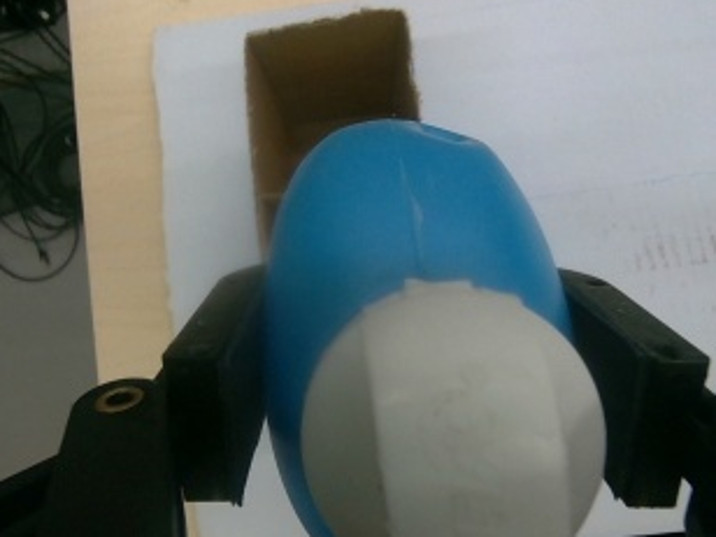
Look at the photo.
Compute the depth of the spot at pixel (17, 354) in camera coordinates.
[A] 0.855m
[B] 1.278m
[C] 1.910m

[B]

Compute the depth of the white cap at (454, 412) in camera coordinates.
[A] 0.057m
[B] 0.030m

[A]

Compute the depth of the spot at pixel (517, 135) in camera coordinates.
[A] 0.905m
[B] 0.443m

[B]

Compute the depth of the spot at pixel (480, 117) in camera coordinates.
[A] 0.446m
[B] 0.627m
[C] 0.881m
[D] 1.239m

[A]

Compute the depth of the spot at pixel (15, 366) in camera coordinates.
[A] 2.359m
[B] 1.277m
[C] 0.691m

[B]

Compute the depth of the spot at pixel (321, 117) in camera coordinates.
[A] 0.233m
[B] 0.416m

[B]

